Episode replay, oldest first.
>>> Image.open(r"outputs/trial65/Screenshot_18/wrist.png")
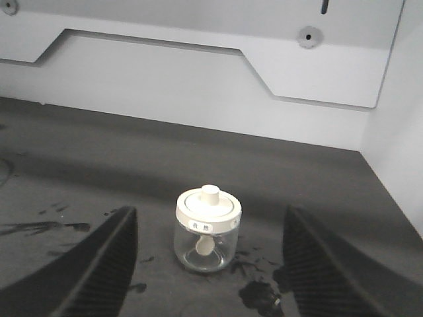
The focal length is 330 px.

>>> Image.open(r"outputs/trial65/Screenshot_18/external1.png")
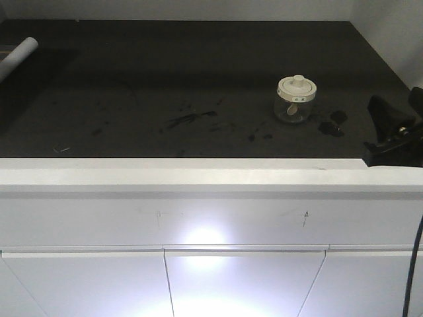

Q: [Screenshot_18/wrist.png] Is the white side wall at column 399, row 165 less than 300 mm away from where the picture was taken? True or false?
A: false
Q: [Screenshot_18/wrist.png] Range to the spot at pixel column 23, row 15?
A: 931 mm or so.
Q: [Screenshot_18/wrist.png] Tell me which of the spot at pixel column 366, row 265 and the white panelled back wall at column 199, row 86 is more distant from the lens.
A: It's the white panelled back wall at column 199, row 86.
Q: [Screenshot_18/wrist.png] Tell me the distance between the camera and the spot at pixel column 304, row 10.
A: The depth is 799 mm.
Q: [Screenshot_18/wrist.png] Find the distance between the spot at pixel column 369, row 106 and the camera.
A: It's roughly 852 mm from the lens.
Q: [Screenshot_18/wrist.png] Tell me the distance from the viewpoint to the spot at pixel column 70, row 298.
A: Roughly 63 mm.
